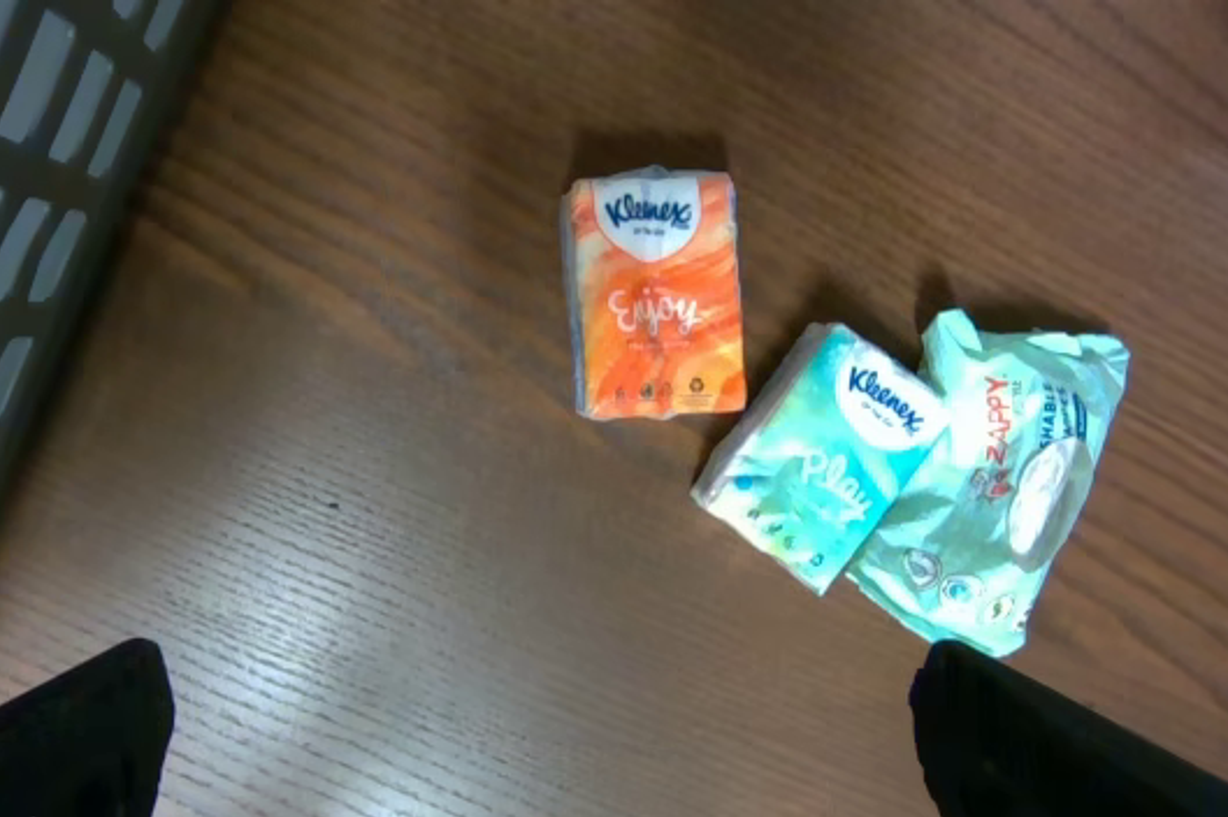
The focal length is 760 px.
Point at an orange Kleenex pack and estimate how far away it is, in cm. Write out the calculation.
Location: (651, 217)
Edge pixels: (645, 170), (660, 416)
Apparent span = √((660 − 645)² + (416 − 170)²) = 246 px
Actual span ≈ 7.5 cm
Depth = focal length × actual span ÷ apparent span = 760 × 7.5 ÷ 246 = 23.2 cm
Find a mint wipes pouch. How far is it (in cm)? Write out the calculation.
Location: (950, 567)
Edge pixels: (934, 638), (1033, 333)
Apparent span = √((1033 − 934)² + (638 − 333)²) = 321 px
Actual span ≈ 10.8 cm
Depth = focal length × actual span ÷ apparent span = 760 × 10.8 ÷ 321 = 25.6 cm
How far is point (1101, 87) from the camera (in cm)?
26.6
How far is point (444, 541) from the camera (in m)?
0.263
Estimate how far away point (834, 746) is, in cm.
28.2
